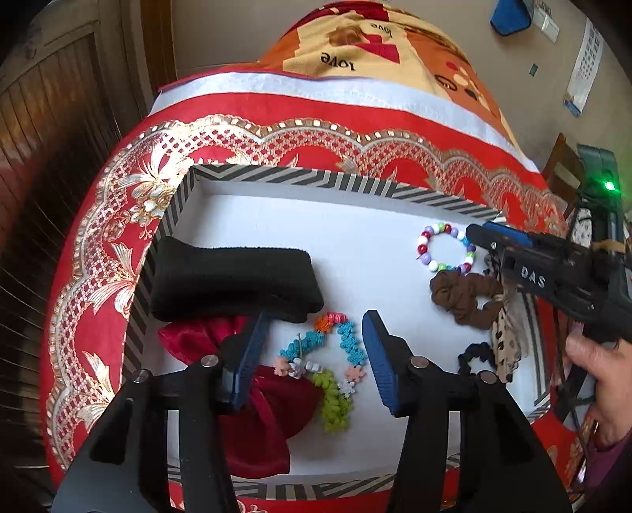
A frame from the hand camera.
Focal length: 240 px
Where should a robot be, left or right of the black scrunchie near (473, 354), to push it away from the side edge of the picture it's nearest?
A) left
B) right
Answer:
B) right
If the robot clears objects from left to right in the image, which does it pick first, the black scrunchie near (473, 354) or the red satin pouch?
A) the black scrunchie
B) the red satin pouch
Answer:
B) the red satin pouch
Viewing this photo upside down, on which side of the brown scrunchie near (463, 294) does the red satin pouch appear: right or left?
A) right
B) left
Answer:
A) right
